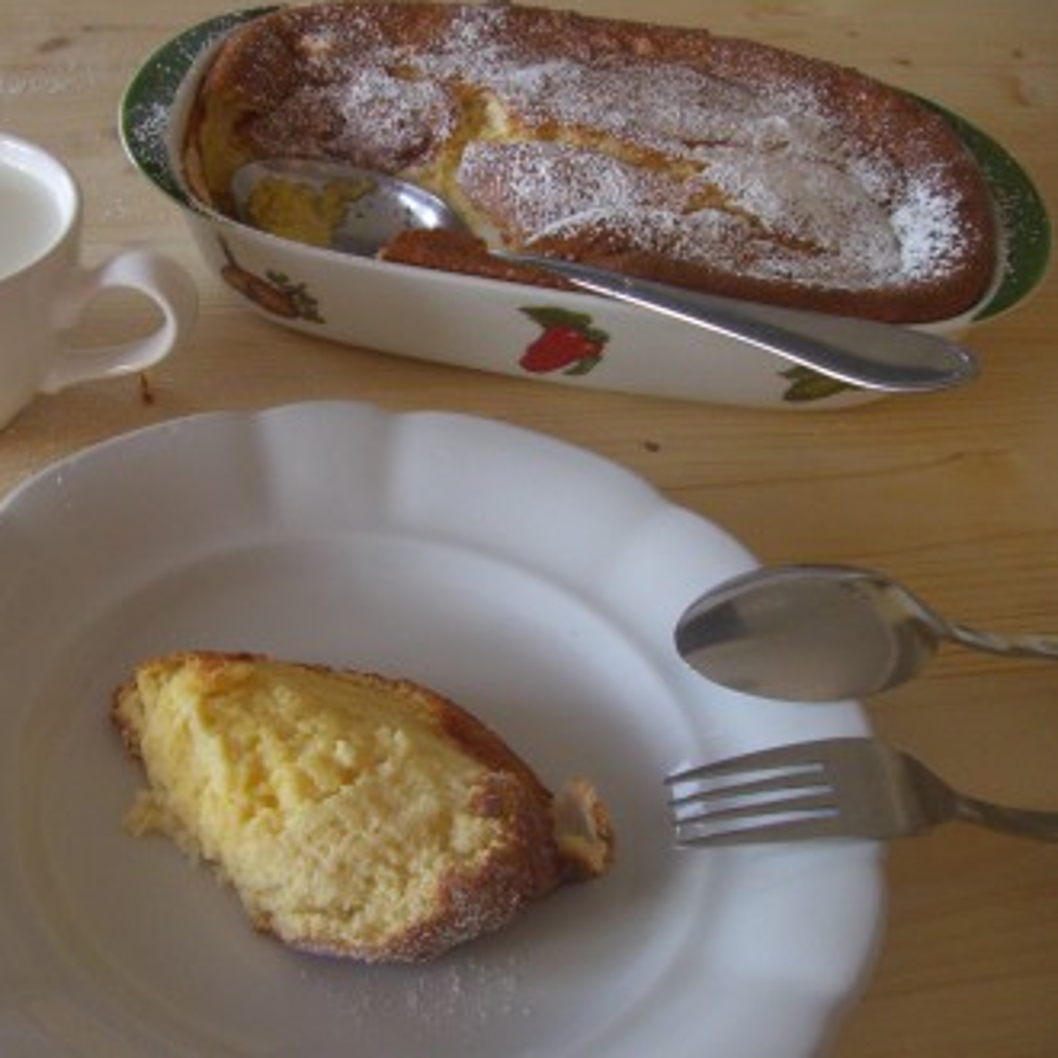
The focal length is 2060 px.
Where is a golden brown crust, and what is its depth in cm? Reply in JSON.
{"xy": [620, 149], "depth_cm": 67.5}
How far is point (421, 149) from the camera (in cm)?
68.7
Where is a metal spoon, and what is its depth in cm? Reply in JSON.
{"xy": [783, 331], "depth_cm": 59.9}
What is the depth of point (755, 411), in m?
0.654
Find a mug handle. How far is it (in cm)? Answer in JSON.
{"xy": [129, 351], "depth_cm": 63.4}
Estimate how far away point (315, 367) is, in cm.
66.5
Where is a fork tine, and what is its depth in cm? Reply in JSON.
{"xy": [758, 831], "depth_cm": 50.4}
